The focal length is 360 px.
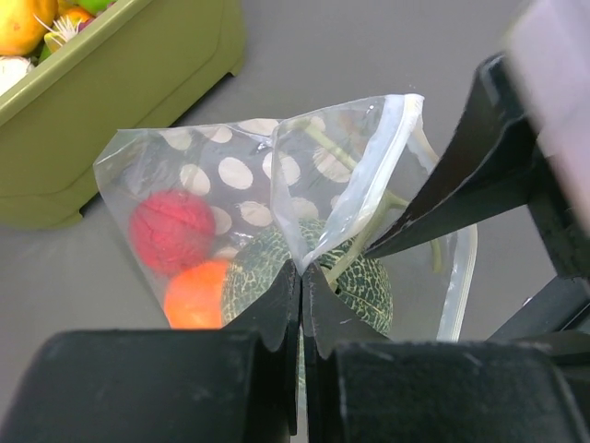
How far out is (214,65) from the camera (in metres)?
0.388

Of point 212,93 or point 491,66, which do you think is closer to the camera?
point 491,66

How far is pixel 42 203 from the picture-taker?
33.5 centimetres

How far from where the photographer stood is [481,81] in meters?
0.099

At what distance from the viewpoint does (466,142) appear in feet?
0.393

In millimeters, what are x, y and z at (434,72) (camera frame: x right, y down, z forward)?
(155, -171, 410)

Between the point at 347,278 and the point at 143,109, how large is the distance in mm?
269

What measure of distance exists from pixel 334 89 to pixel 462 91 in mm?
143

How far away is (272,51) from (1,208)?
328 mm

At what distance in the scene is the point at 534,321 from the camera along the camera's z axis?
1.060ft

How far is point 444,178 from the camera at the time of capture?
137mm

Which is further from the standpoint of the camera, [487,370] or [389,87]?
[389,87]

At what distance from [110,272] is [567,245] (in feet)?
1.264

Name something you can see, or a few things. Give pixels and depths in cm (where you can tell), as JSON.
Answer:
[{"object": "orange round fruit", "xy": [195, 293]}, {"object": "red round fruit", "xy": [171, 229]}, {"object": "dark green netted pumpkin", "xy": [361, 279], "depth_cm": 20.8}]

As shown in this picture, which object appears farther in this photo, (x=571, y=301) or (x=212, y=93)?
(x=212, y=93)

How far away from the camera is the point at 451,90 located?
0.400m

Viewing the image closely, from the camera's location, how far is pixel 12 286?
37.8 centimetres

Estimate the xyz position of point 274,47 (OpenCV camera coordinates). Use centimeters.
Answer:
(-3.1, -21.6, 44.3)
